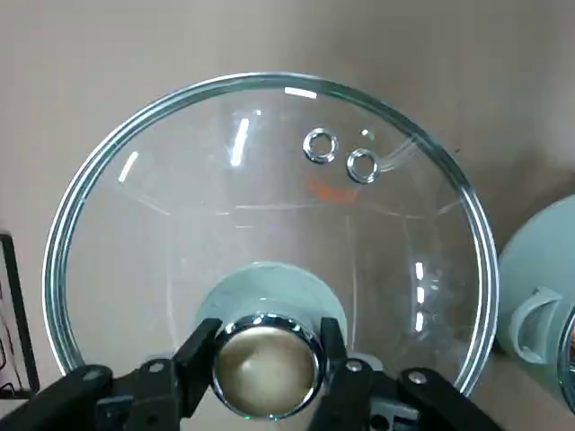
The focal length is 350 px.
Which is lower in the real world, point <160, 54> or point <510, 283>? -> Point <160, 54>
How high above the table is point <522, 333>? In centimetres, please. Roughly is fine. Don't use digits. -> Ten centimetres
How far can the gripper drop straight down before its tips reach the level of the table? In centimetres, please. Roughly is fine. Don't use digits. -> Twenty-seven centimetres
